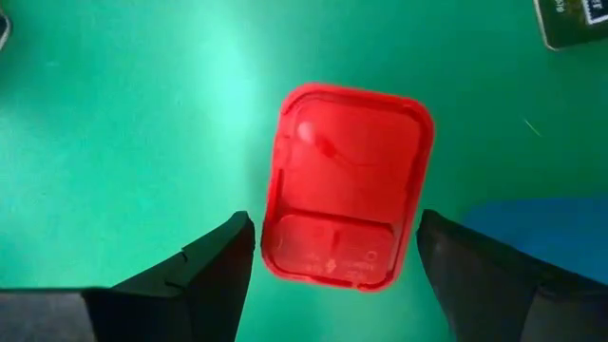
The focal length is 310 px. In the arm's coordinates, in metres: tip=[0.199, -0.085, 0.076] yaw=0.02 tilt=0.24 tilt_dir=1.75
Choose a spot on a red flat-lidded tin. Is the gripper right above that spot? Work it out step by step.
Red flat-lidded tin: pixel (347, 185)
Going straight down, the gripper lands at: (335, 227)
Gap right in the picture ≈ 0.003 m
Gap up in the picture ≈ 0.016 m
Picture right, in the arm's axes = (cos(yaw), sin(yaw)) = (cos(0.02), sin(0.02)) = (1.000, 0.020)
Picture up, in the arm's axes = (-sin(yaw), cos(yaw)) = (-0.020, 1.000)
Move = gap right × picture right + gap up × picture up = 0.003 × (1.000, 0.020) + 0.016 × (-0.020, 1.000) = (0.003, 0.016) m
New position = tip + move = (0.199, -0.085) + (0.003, 0.016) = (0.202, -0.069) m
Length of the move = √(0.003² + 0.016²) = 0.016 m
Lined up (within 0.02 m)? 0.016 < 0.02, so yes
